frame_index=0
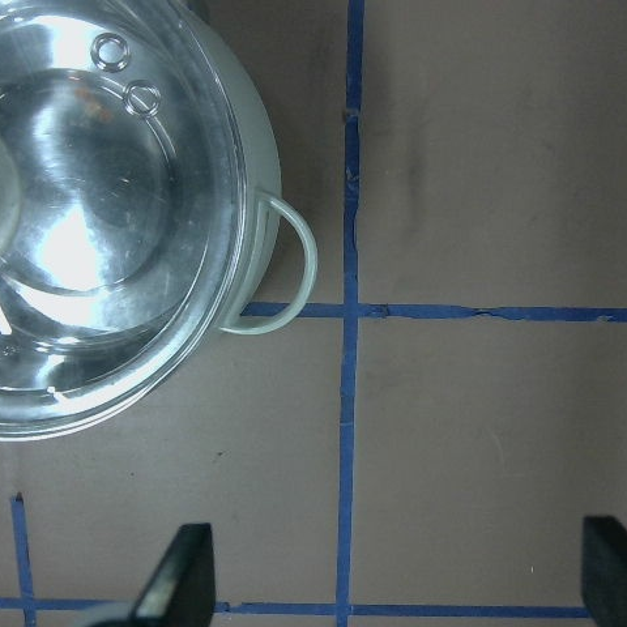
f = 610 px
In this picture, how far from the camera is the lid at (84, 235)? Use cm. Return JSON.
{"estimate_cm": 37.1}

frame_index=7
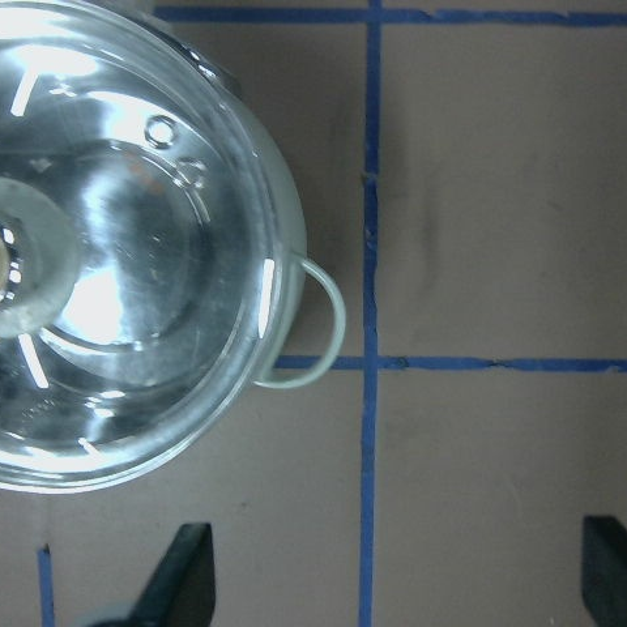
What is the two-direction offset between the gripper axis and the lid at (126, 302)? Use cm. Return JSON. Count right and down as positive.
{"right_cm": -15.7, "down_cm": -3.9}

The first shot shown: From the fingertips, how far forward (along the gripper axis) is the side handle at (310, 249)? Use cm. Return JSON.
{"estimate_cm": 14.1}

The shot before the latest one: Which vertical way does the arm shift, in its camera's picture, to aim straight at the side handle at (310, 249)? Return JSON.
{"estimate": "up"}

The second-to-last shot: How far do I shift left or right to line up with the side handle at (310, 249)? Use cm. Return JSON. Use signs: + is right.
{"right_cm": -3.1}

